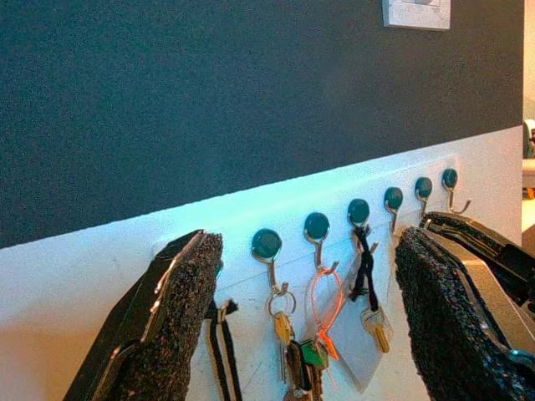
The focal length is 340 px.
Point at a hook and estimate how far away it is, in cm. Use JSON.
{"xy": [393, 195], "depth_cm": 26.6}
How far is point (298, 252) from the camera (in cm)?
22.4
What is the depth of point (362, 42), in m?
0.244
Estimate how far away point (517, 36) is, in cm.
35.6
